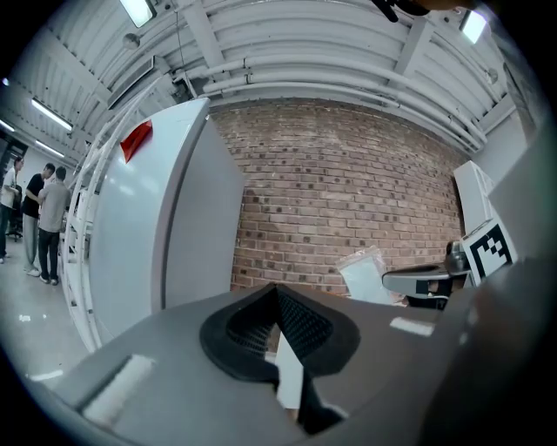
Which has the lower depth value, the surface at (x=380, y=219) or the surface at (x=211, y=301)? Reply in plain English.
Of the surface at (x=380, y=219) and the surface at (x=211, y=301), nearest the camera position is the surface at (x=211, y=301).

How far from the camera would you say the surface at (x=359, y=148) is? Reply in plain English.
By my estimate, the surface at (x=359, y=148) is 88.4cm from the camera.

Find the distance between the surface at (x=264, y=100) and the camera. Reply in plain English.
The z-distance from the camera to the surface at (x=264, y=100) is 110.1cm.

In this image, is the surface at (x=201, y=130) over 19cm away from the camera? (yes/no)
yes

